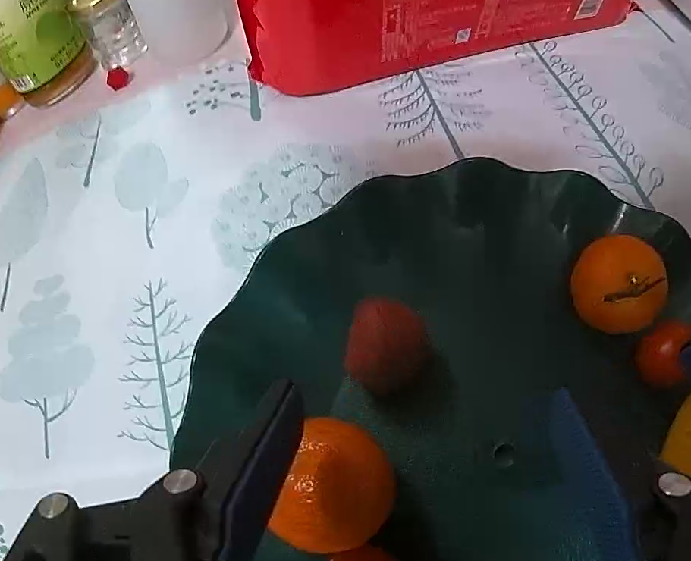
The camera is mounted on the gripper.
What's the distance to the spot at pixel (x=159, y=395) from the camera position?
A) 10cm
B) 38cm
C) 19cm
D) 75cm
Answer:
C
What's the distance to the mandarin seen at (x=334, y=486) from the camera position?
A) 13cm
B) 6cm
Answer:
A
What's the distance to the dark red wrinkled fruit seen at (x=386, y=341) from the camera position?
A) 10cm
B) 16cm
Answer:
B
What's the distance to the dark green wavy plate seen at (x=463, y=183) from the camera position?
A) 13cm
B) 19cm
Answer:
B
What's the distance to the spot at pixel (x=469, y=161) from the camera position?
A) 38cm
B) 19cm
Answer:
B
What's the distance to the spot at pixel (x=579, y=101) from the camera position?
A) 24cm
B) 38cm
Answer:
A
The spot at pixel (x=427, y=442) and the spot at pixel (x=689, y=163): which is further from the camera?
A) the spot at pixel (x=427, y=442)
B) the spot at pixel (x=689, y=163)
Answer:
B
Am I right that the spot at pixel (x=130, y=17) is closer to the camera than the spot at pixel (x=306, y=350), or not?
A) Yes
B) No
Answer:
B
